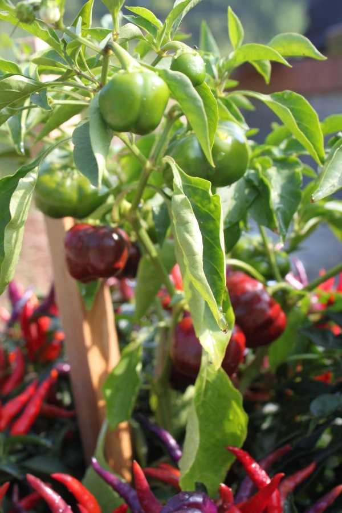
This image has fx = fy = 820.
Determine whether the green leaf at pixel (200,237) or the wooden stake at pixel (88,354) is closer to the camera.

The green leaf.

Estimate the actual length of the unripe pepper at pixel (255,310). No need to be exact.

2 inches.

Would you mind estimating how wide the small green pepper at pixel (221,153) is? No need to be exact.

2 inches.

What's the camera's distance to the unripe pepper at pixel (255,310)? No need to be exact.

23 inches.

